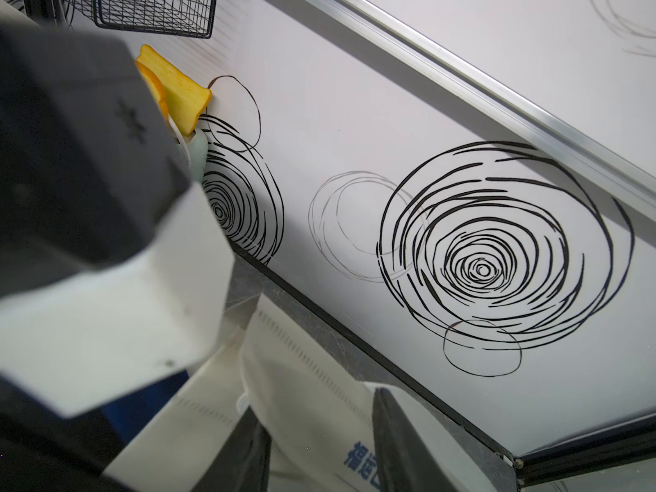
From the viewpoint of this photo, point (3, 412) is 0.068m away.
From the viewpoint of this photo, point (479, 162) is 0.363m away.
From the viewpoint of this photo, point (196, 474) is 0.094m away.
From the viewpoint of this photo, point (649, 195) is 0.282m away.
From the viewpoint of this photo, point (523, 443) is 0.523m away.
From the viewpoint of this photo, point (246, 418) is 0.077m away.
